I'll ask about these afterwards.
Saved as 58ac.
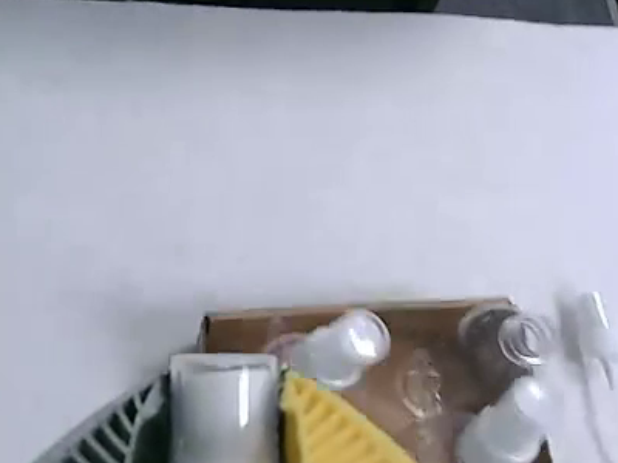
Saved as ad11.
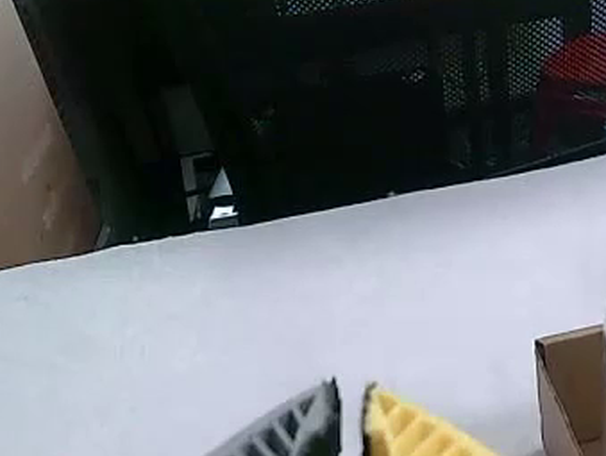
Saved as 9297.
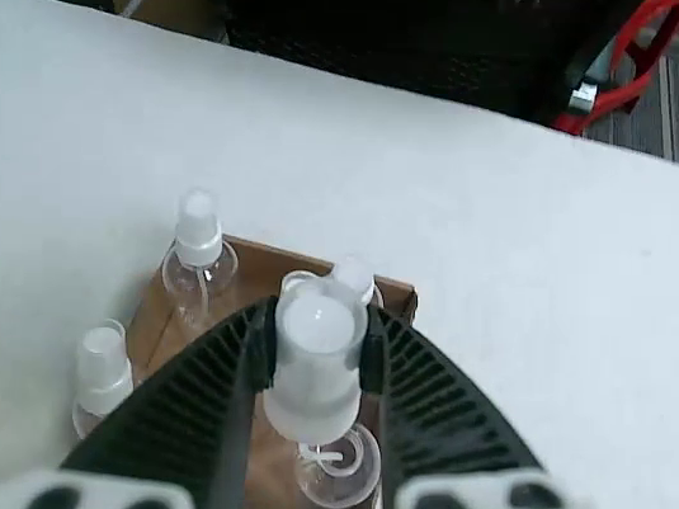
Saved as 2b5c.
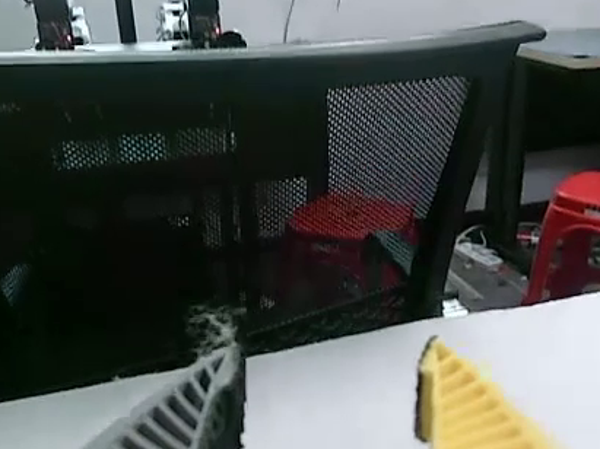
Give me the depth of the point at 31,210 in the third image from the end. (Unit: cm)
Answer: 158.5
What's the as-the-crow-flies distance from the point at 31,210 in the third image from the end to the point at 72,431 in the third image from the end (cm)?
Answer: 127.7
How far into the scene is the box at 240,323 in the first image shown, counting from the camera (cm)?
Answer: 33.0
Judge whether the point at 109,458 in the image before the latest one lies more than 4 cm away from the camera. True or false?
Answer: True.
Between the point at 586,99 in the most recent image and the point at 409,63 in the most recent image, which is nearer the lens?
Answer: point at 409,63 in the most recent image
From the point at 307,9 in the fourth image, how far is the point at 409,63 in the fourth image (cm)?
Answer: 166.4
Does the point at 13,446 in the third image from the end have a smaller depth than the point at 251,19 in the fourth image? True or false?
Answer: True.
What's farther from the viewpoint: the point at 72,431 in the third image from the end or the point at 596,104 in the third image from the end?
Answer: point at 596,104 in the third image from the end
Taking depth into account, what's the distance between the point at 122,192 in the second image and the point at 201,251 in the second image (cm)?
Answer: 154.6
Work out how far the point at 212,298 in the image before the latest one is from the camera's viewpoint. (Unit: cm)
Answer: 32.6
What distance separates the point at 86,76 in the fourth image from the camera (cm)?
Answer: 42.4
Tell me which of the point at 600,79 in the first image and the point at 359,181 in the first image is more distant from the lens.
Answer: point at 600,79 in the first image
